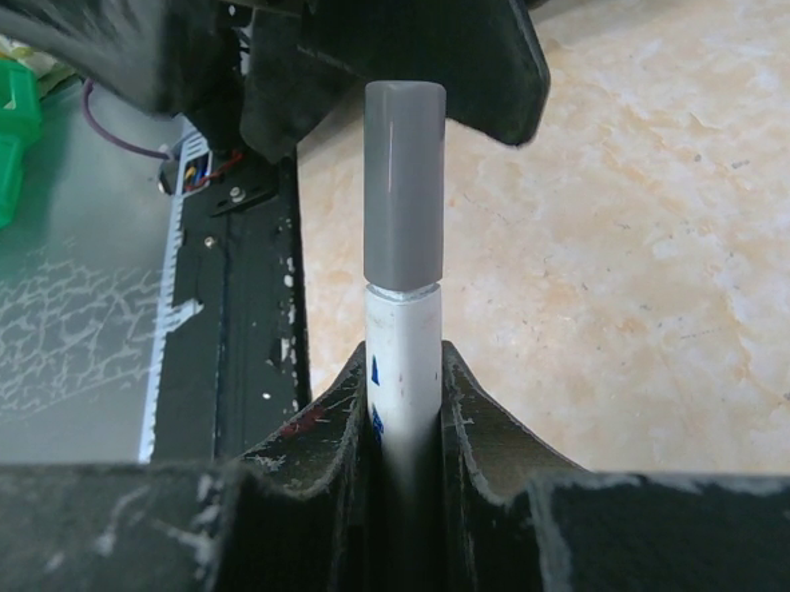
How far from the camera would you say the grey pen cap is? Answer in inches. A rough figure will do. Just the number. 3
